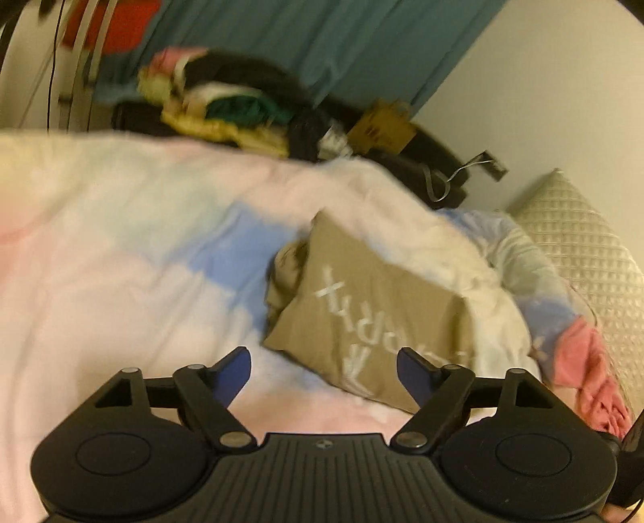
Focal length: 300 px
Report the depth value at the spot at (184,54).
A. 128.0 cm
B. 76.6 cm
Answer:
B
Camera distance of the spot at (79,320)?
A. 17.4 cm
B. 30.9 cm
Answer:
A
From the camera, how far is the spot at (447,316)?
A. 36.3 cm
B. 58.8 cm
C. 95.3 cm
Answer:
A
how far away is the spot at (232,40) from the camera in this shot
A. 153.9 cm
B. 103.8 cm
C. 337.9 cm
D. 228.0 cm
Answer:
B
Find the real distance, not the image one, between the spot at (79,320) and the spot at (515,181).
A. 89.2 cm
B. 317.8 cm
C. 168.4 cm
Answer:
C
